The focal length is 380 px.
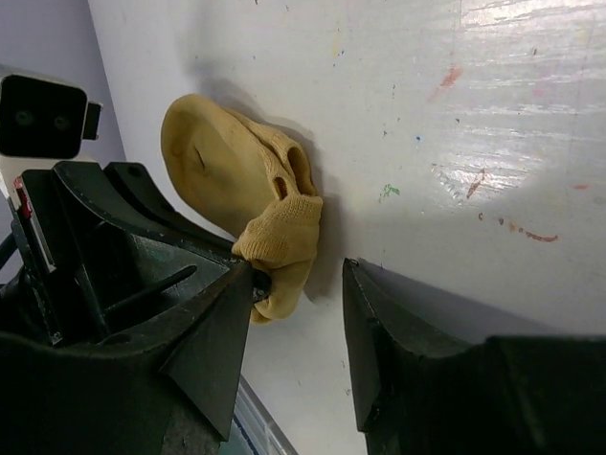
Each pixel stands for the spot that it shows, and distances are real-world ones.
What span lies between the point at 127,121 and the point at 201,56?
34.7 centimetres

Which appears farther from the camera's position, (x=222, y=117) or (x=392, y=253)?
(x=222, y=117)

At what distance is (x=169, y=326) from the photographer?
85mm

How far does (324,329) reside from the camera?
184 mm

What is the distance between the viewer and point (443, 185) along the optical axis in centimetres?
10.2

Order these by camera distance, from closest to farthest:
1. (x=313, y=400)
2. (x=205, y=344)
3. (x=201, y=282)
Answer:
(x=205, y=344) < (x=201, y=282) < (x=313, y=400)

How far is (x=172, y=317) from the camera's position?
0.091 metres

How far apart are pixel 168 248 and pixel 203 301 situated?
7.7 cm

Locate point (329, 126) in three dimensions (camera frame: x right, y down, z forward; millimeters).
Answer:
(10, -37, 138)

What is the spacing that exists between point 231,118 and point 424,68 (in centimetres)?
10.6

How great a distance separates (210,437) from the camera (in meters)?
0.090

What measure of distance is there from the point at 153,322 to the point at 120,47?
1.476ft

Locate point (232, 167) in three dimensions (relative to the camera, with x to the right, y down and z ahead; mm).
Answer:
(-37, -32, 198)

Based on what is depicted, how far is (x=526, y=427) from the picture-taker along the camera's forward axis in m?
0.030

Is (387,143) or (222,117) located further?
(222,117)

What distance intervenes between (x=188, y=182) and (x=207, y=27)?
0.289ft

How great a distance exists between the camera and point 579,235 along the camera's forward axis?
0.076 metres

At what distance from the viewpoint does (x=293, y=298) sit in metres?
0.163

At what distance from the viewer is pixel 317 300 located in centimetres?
18.2

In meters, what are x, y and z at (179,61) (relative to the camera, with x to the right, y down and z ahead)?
(-0.087, -0.117, 0.265)

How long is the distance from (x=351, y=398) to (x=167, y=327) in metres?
0.123

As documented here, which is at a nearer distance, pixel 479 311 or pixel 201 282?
pixel 479 311

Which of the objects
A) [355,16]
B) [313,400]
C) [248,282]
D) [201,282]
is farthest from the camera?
[313,400]
